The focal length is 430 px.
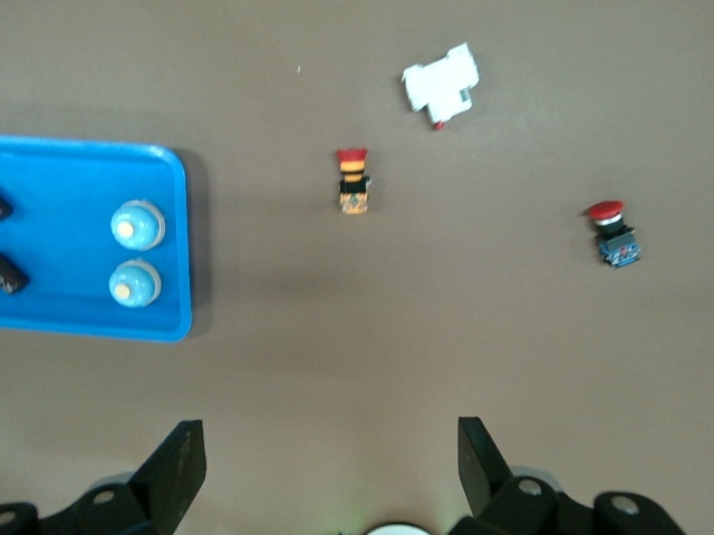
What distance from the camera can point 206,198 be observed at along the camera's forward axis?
1.870ft

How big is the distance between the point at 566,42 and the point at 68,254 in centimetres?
69.9

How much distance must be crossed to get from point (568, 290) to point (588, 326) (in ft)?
0.196

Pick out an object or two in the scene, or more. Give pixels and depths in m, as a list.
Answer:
- bells [135,284]: 0.568 m

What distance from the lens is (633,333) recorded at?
576 mm

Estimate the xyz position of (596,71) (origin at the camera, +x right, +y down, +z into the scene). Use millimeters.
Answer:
(275, -229, 496)

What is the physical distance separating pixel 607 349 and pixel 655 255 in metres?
0.138

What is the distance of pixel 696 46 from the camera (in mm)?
482

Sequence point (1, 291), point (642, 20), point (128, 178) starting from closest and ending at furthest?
point (642, 20)
point (128, 178)
point (1, 291)

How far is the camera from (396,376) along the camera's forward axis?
24.37 inches

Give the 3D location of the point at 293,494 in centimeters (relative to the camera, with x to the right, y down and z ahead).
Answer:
(-10.5, 36.2, 68.8)

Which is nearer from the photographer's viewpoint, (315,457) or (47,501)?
(315,457)

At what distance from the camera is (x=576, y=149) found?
521mm

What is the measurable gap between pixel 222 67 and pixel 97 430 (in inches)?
23.12

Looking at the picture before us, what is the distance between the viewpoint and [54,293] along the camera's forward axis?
62.2 cm

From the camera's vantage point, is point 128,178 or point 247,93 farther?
point 128,178

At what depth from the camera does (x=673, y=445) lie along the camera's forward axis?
2.017ft

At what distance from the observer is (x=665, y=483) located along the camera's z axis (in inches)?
24.86
